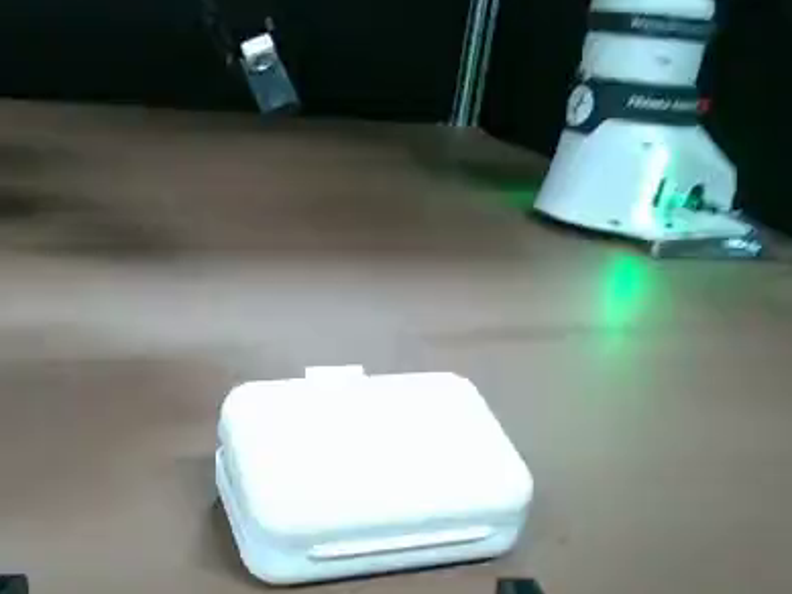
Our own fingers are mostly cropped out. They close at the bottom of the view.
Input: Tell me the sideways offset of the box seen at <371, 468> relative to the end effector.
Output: Right by 0.028 m
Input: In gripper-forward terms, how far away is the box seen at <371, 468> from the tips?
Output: Roughly 0.122 m
